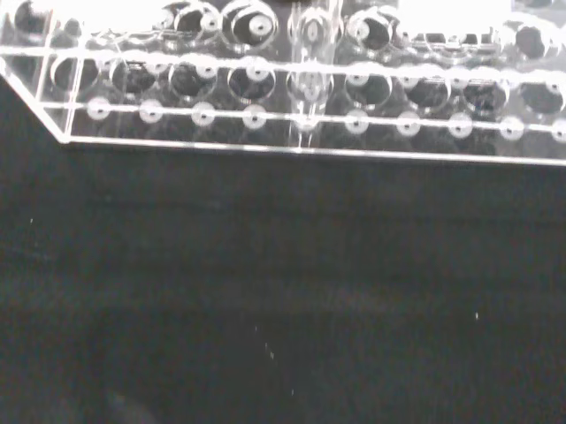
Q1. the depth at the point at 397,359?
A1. Roughly 22.3cm from the viewpoint.

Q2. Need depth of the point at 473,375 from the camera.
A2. The depth is 22.2cm.

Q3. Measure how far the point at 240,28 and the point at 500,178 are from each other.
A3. My estimate is 13.6cm.

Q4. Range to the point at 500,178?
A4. 25.1cm, roughly.

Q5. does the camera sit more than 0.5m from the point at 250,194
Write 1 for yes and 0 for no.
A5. 0

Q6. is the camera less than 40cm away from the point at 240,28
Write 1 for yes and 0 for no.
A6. 1

